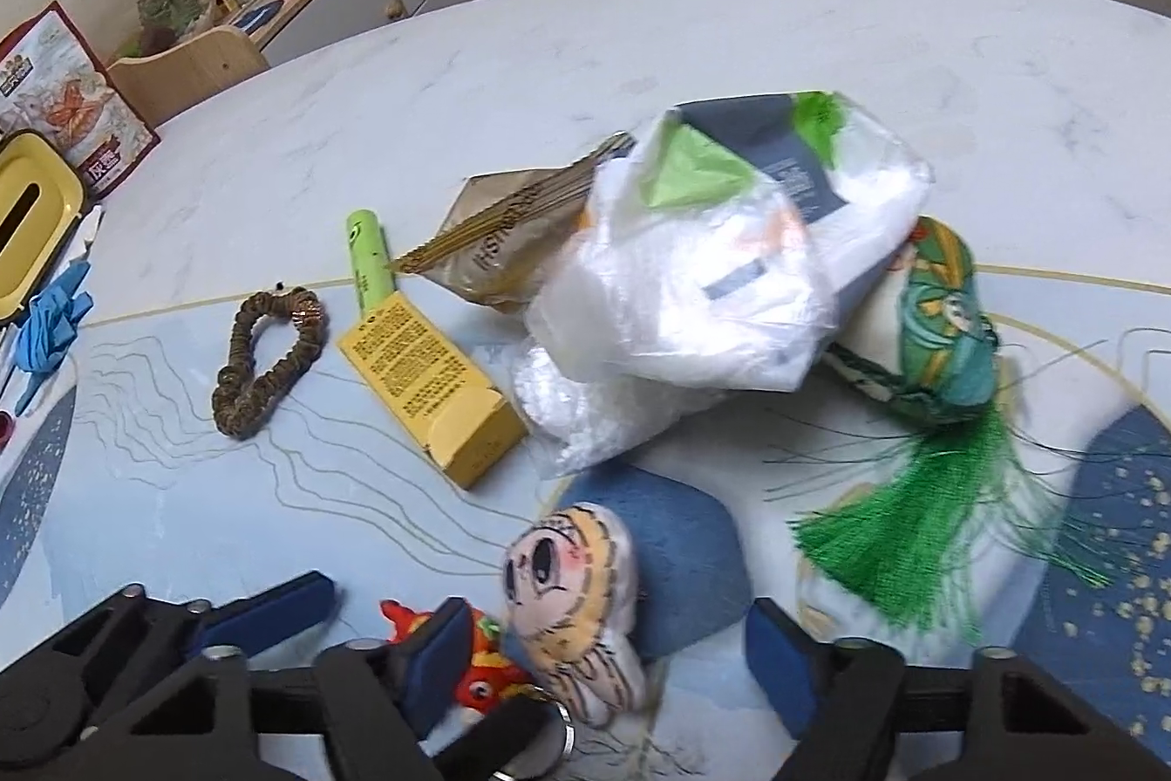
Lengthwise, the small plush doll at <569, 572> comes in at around 0.055 metres.
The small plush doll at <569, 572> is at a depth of 0.151 metres.
